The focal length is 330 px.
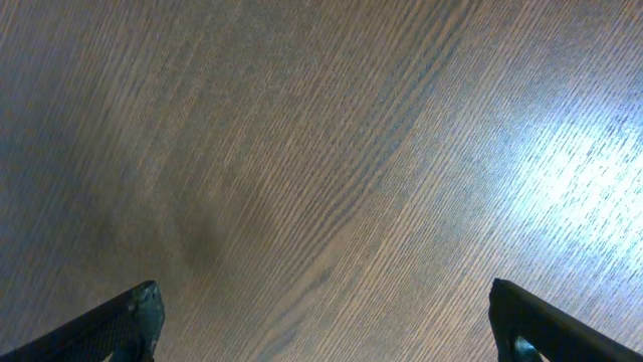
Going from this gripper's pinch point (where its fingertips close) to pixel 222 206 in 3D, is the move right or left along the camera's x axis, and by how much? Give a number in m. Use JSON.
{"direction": "left", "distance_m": 0.064}

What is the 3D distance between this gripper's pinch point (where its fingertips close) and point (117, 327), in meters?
0.05

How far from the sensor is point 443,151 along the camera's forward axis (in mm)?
199

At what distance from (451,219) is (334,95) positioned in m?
0.11

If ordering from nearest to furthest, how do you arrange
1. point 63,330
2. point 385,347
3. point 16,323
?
point 63,330 < point 385,347 < point 16,323

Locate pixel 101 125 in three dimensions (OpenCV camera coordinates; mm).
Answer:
(-147, -37, 220)

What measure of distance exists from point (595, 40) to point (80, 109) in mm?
324

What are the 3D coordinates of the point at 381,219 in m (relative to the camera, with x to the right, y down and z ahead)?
(0.040, 0.025, 0.207)

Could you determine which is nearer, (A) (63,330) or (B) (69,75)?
(A) (63,330)

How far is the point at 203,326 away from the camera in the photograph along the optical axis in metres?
0.23

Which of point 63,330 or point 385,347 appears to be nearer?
point 63,330

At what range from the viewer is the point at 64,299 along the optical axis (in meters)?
0.23

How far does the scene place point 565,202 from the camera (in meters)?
0.20

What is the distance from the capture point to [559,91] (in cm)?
18.9

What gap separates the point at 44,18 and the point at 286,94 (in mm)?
173

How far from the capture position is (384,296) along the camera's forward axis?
8.31 inches

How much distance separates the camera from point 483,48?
0.628 ft

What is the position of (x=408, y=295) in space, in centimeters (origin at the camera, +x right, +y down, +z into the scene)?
(5.8, 7.4, 21.0)

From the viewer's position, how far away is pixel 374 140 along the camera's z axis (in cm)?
20.3

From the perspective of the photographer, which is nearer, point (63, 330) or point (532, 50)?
point (63, 330)

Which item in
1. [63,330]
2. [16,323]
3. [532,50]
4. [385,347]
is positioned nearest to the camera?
[63,330]

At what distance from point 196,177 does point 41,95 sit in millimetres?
123

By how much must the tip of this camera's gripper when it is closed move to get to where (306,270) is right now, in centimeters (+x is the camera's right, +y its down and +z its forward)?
(-0.7, 2.5, 12.0)

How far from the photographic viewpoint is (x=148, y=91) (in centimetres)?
21.4

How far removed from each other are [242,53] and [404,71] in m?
0.10

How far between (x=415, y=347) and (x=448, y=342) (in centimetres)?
2.1

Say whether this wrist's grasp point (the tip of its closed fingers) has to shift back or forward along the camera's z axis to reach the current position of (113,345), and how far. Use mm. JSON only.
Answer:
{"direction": "back", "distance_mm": 19}
